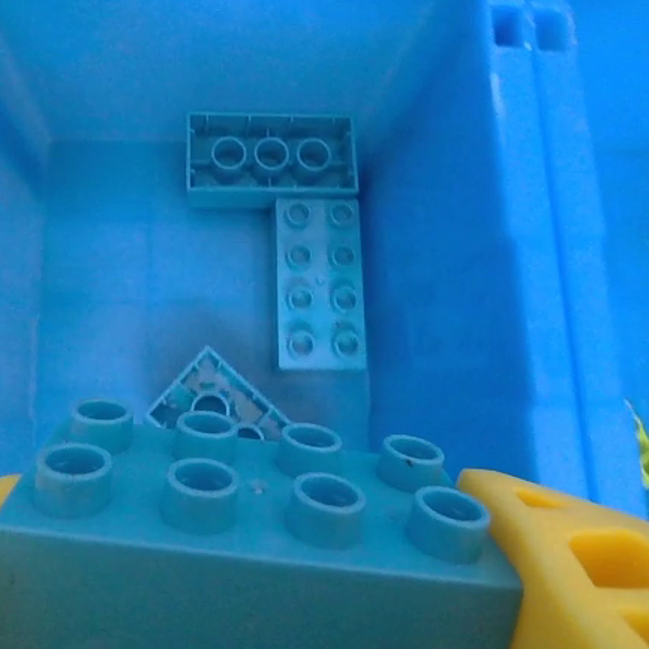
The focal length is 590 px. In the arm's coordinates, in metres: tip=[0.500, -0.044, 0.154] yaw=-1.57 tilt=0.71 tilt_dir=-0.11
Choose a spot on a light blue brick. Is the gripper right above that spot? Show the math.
Light blue brick: at (248, 561)
Where the gripper would land: (247, 511)
Gap right in the picture ≈ -0.002 m
Gap up in the picture ≈ -0.002 m
Picture right, in the arm's axes = (cos(yaw), sin(yaw)) = (cos(-1.57), sin(-1.57)) = (0.001, -1.000)
Picture up, in the arm's axes = (-sin(yaw), cos(yaw)) = (1.000, 0.001)
Move = gap right × picture right + gap up × picture up = -0.002 × (0.001, -1.000) + (-0.002) × (1.000, 0.001) = (-0.002, 0.002) m
Target = tip + move = (0.500, -0.044) + (-0.002, 0.002) = (0.498, -0.042) m
Distance to move = √((-0.002)² + 0.002²) = 0.003 m
Lined up (within 0.02 m)? 0.003 < 0.02, so yes
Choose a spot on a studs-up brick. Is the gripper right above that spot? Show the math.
Studs-up brick: at (321, 285)
Where the gripper would land: (247, 511)
Gap right in the picture ≈ 0.037 m
Gap up in the picture ≈ 0.066 m
Picture right, in the arm's axes = (cos(yaw), sin(yaw)) = (cos(-1.57), sin(-1.57)) = (0.001, -1.000)
Picture up, in the arm's axes = (-sin(yaw), cos(yaw)) = (1.000, 0.001)
Move = gap right × picture right + gap up × picture up = 0.037 × (0.001, -1.000) + 0.066 × (1.000, 0.001) = (0.066, -0.037) m
Target = tip + move = (0.500, -0.044) + (0.066, -0.037) = (0.566, -0.081) m
Distance to move = √(0.066² + (-0.037)²) = 0.076 m
Lined up (within 0.02 m)? 0.076 ≥ 0.02, so no
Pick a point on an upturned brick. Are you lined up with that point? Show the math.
Upturned brick: at (270, 158)
Where the gripper would land: (247, 511)
Gap right in the picture ≈ 0.019 m
Gap up in the picture ≈ 0.116 m
Picture right, in the arm's axes = (cos(yaw), sin(yaw)) = (cos(-1.57), sin(-1.57)) = (0.001, -1.000)
Picture up, in the arm's axes = (-sin(yaw), cos(yaw)) = (1.000, 0.001)
Move = gap right × picture right + gap up × picture up = 0.019 × (0.001, -1.000) + 0.116 × (1.000, 0.001) = (0.116, -0.019) m
Target = tip + move = (0.500, -0.044) + (0.116, -0.019) = (0.616, -0.063) m
Distance to move = √(0.116² + (-0.019)²) = 0.118 m
Lined up (within 0.02 m)? 0.118 ≥ 0.02, so no
